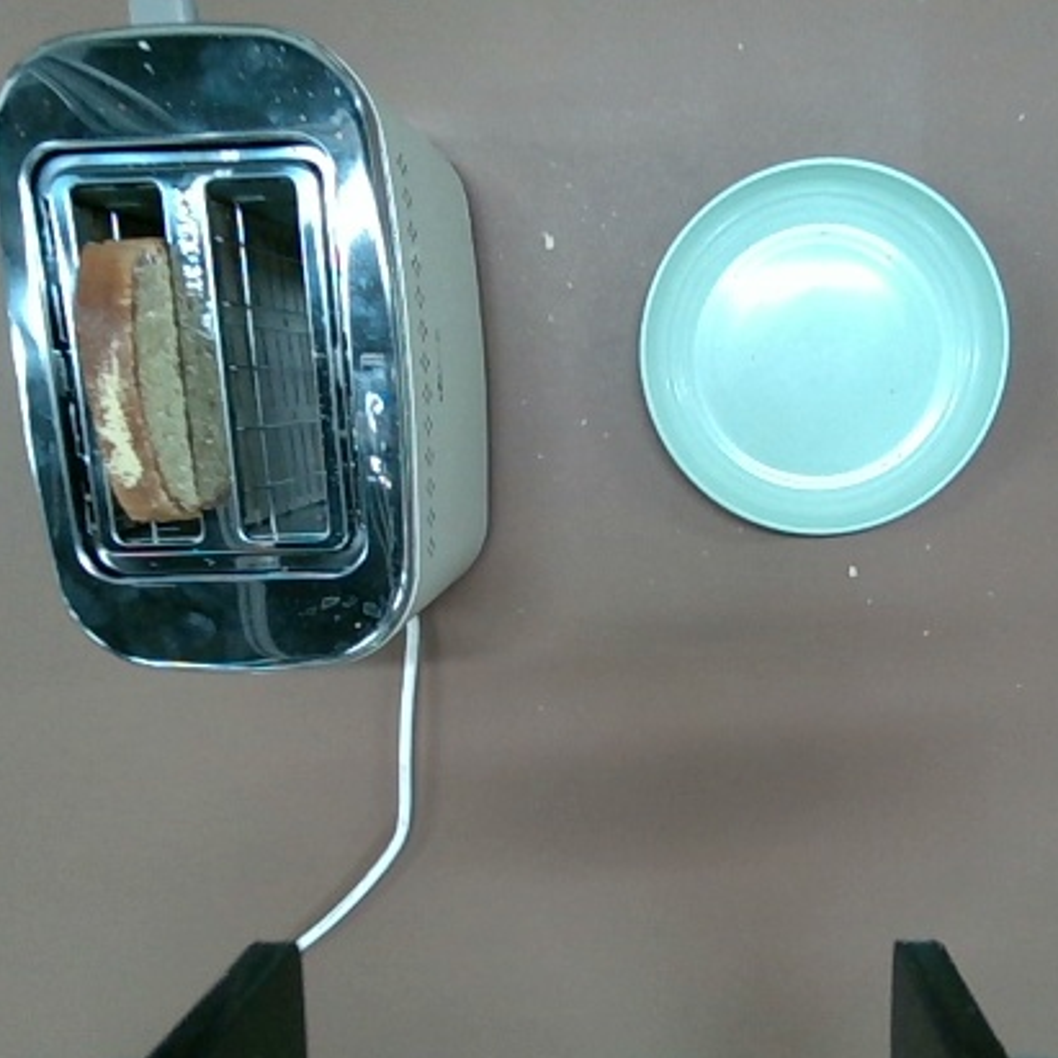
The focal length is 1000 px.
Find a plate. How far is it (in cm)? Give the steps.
Pixel: (825, 335)
Opposite edges: (825, 158), (825, 534)
Apparent size = 534 − 158 = 376 px
Actual size ≈ 19.9 cm
Depth = focal length × actual size / apparent size = 1000 × 19.9 / 376 = 52.9 cm
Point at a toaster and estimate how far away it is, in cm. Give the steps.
Pixel: (230, 142)
Opposite edges: (213, 28), (282, 665)
Apparent size = √((282 − 213)² + (665 − 28)²) = 641 px
Actual size ≈ 24.2 cm
Depth = focal length × actual size / apparent size = 1000 × 24.2 / 641 = 37.8 cm
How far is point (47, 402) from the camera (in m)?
0.39
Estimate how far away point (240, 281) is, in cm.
40.4
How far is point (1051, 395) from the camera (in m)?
0.56
